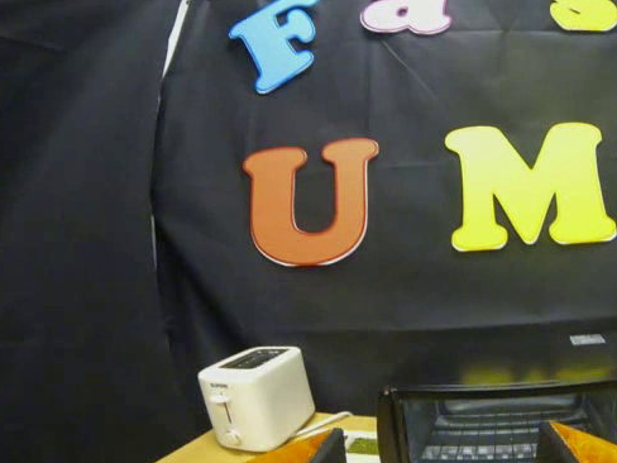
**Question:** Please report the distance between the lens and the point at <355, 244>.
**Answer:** 86.0 cm

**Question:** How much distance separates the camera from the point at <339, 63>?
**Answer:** 93.2 cm

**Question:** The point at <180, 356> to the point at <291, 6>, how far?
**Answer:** 111.4 cm

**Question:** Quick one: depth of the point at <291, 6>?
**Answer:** 100.9 cm

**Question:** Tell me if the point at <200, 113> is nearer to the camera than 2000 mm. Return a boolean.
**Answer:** true

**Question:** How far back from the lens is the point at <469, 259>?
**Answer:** 76.5 cm

